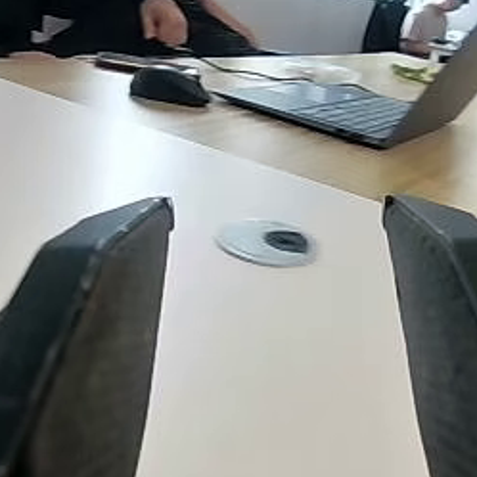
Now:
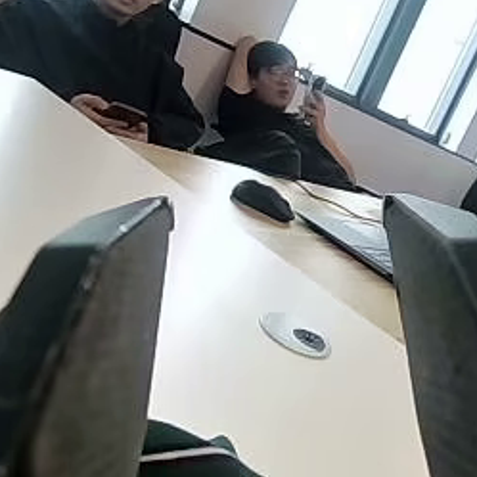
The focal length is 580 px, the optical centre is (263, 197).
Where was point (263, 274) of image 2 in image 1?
[200, 177]
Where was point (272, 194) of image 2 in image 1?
[179, 79]
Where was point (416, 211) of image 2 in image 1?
on the gripper
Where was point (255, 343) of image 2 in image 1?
[220, 267]
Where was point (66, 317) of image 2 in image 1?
on the gripper
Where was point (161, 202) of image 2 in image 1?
on the gripper
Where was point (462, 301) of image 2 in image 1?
on the gripper
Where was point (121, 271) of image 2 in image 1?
on the gripper
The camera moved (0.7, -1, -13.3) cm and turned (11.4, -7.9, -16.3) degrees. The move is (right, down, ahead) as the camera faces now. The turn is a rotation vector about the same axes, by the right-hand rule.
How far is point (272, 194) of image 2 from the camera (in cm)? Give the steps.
In image 1: (179, 79)
Lens distortion: small
Corrected for the turn = (179, 79) rotated by (-11.4, 7.9, 16.3) degrees = (279, 188)
Shift in x = 279 - 272 = 7 px, too small to triangulate
Estimated depth ≈ 89.2 cm
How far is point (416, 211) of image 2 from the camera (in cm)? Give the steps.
In image 1: it moves with the camera, so can't triangulate
Estimated depth ≈ 8.7 cm
